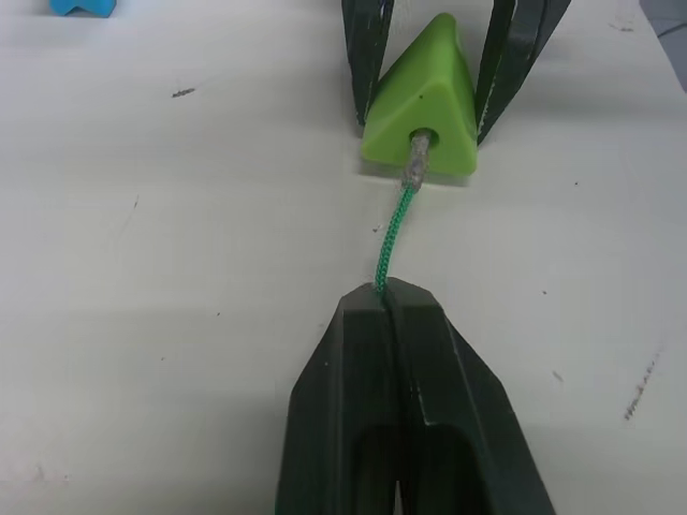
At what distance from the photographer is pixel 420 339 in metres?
0.069

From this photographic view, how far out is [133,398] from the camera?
0.319ft

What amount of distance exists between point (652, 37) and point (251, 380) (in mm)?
183

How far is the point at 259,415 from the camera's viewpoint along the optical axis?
0.093m

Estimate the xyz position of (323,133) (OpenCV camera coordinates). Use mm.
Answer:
(-6, -40, 136)

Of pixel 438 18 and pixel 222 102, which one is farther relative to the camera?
pixel 222 102

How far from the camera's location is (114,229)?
121 mm

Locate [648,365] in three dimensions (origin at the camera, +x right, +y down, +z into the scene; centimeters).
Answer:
(7.2, 2.5, 9.8)

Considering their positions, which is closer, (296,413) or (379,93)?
(296,413)

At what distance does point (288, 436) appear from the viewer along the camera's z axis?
0.063 m

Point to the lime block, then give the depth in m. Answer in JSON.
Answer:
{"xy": [426, 101], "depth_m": 0.105}

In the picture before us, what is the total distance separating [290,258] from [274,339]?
2.3 centimetres

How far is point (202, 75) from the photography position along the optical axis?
0.153 meters

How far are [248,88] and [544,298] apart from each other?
11.7cm

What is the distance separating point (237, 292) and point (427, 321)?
5.5cm

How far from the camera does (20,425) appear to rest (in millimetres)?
96

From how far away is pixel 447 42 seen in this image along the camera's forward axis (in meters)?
0.112
